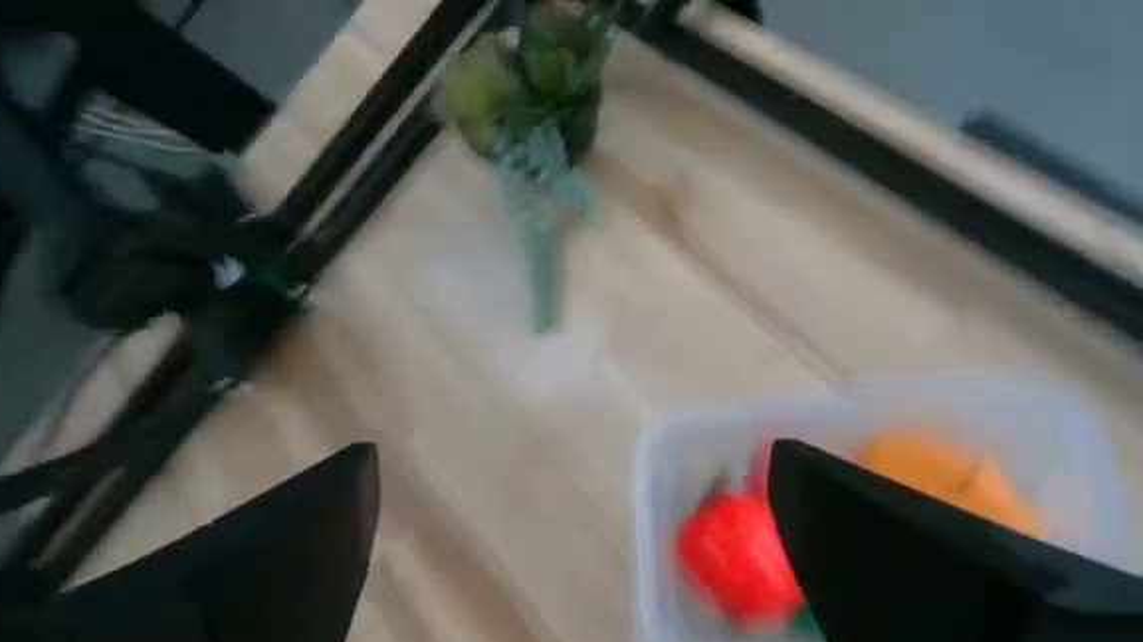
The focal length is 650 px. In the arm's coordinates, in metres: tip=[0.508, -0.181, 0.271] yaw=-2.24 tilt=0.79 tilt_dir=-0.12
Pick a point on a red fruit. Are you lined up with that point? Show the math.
Red fruit: at (739, 575)
Where the gripper would land if it went straight down: (784, 525)
Error right in the picture ≈ -0.013 m
Error up in the picture ≈ -0.024 m
Picture right, in the arm's axes = (cos(yaw), sin(yaw)) = (cos(-2.24), sin(-2.24)) = (-0.620, -0.784)
Picture up, in the arm's axes = (-sin(yaw), cos(yaw)) = (0.784, -0.620)
Move = error right × picture right + error up × picture up = -0.013 × (-0.620, -0.784) + (-0.024) × (0.784, -0.620) = (-0.011, 0.025) m
New position = tip + move = (0.508, -0.181) + (-0.011, 0.025) = (0.497, -0.156) m
Distance to move = √((-0.011)² + 0.025²) = 0.027 m
Lined up (within 0.02 m)? 0.027 ≥ 0.02, so no
